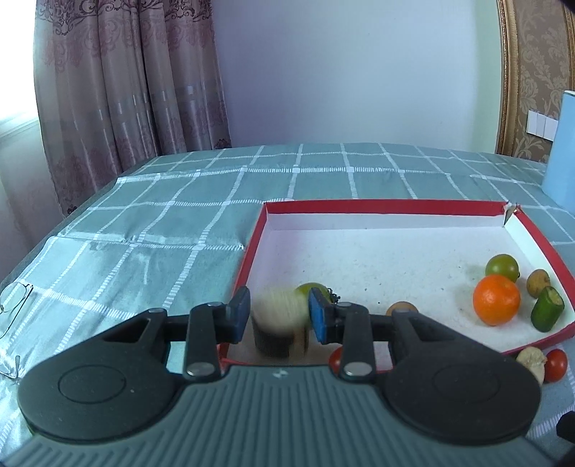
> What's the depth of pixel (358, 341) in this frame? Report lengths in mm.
around 74 mm
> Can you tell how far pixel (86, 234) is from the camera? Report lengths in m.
around 0.329 m
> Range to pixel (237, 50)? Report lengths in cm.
around 101.3 cm
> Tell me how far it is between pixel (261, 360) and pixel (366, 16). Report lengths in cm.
around 113.3 cm
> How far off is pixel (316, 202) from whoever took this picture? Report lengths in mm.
around 283 mm
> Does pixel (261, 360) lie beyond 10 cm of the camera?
yes
